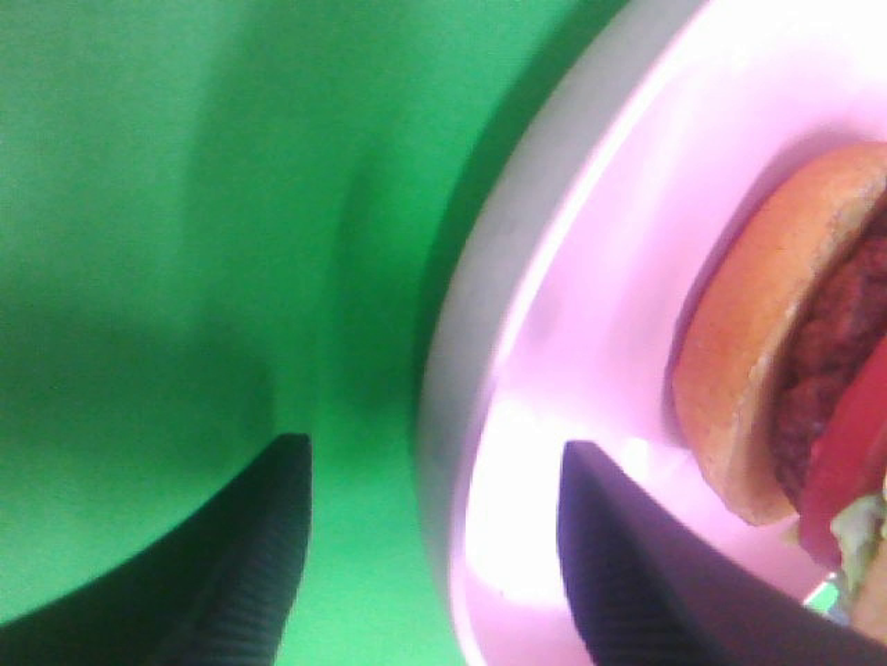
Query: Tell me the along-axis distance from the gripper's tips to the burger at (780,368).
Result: Roughly 3.3 cm.
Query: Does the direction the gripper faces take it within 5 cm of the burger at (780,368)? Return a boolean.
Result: false
